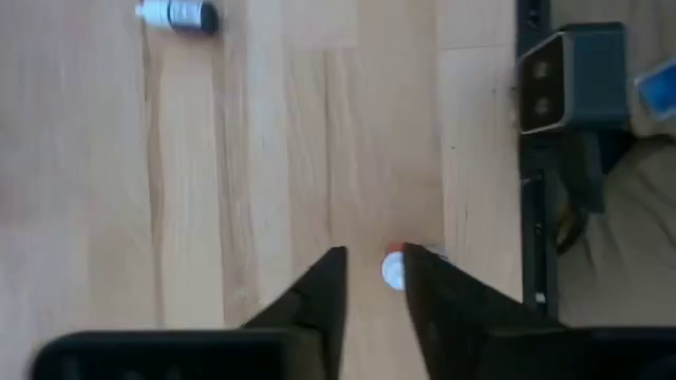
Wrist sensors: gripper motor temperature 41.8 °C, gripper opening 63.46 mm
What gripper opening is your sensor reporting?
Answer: The sensor reports a gripper opening of 63.46 mm.
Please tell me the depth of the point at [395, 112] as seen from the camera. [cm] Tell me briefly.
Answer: It's 20.5 centimetres away.
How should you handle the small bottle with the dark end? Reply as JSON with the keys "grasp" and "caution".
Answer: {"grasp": "close the fingers gently across the middle of its body", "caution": "it is lying on its side and may roll if nudged"}
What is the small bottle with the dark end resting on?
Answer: The small bottle is lying on the light wooden surface.
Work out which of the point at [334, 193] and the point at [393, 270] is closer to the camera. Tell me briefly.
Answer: Should be the point at [393, 270].
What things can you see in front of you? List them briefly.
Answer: Wooden surface, small dark-capped bottle, red-and-white object, black camera-like device, black gripper fingers
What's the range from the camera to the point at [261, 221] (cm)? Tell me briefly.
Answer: 21.6 centimetres.
